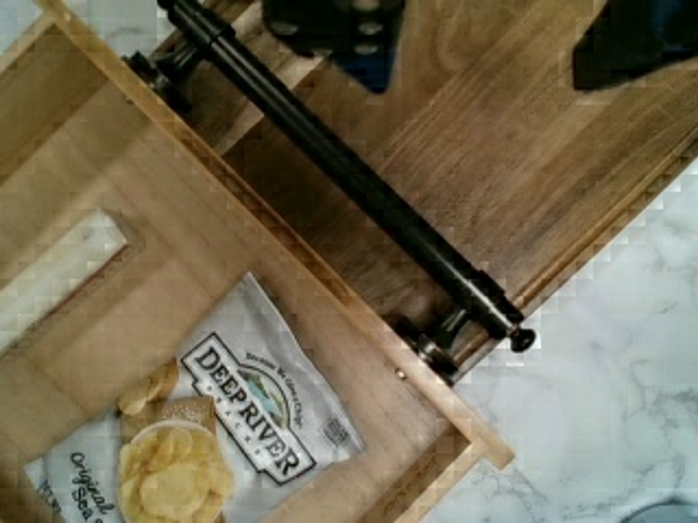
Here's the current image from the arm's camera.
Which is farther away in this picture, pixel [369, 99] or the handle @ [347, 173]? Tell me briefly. Pixel [369, 99] is further away.
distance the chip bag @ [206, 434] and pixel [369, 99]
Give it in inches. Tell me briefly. Estimated: 9.6in.
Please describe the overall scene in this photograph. The photograph looks down on an open wooden drawer containing a white bag of Deep River potato chips and a pale, elongated object. A dark bar handle is mounted on the front of the drawer. Brown wood and a white marble-patterned surface are visible beyond it, with dark gripper parts at the top edge.
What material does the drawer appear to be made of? Wood.
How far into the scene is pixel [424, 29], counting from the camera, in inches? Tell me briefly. About 18.2in from the camera.
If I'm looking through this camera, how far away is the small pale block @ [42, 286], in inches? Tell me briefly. It's roughly 16.5in from the lens.
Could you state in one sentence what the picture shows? The picture shows an open wooden drawer with a dark bar handle, holding a bag of potato chips and a pale elongated object.
